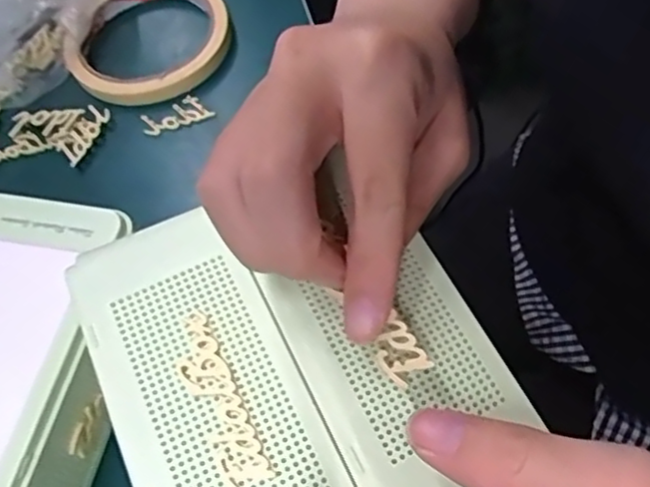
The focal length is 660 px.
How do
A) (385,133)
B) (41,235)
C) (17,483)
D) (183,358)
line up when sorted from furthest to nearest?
(41,235)
(17,483)
(183,358)
(385,133)

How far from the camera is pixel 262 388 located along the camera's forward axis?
0.20 meters

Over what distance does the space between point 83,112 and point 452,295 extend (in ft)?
0.88

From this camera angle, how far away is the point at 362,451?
18.3 cm

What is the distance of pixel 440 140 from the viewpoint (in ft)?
0.68

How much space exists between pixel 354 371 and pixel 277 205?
5.8cm

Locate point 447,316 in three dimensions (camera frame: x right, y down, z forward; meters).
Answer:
(0.038, 0.022, 0.199)

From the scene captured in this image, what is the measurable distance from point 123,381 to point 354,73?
0.11 meters

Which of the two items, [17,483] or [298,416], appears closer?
[298,416]

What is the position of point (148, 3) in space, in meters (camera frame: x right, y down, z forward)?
(-0.109, -0.151, 0.429)

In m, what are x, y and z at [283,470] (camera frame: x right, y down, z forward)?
(-0.011, 0.062, 0.185)

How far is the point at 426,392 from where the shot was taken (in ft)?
0.62

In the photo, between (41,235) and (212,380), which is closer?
(212,380)

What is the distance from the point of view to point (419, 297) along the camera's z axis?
0.663 ft

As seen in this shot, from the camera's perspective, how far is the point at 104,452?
0.976 ft

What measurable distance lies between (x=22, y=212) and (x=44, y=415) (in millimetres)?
93

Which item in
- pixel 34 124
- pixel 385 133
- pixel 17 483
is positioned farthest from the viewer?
pixel 34 124

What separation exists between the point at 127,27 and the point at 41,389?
25.6 centimetres

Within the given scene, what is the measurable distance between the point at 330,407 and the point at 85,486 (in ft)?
0.49

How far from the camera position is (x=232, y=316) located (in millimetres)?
208

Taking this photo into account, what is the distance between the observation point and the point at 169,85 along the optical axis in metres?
0.38

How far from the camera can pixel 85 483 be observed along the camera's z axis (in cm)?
28.8
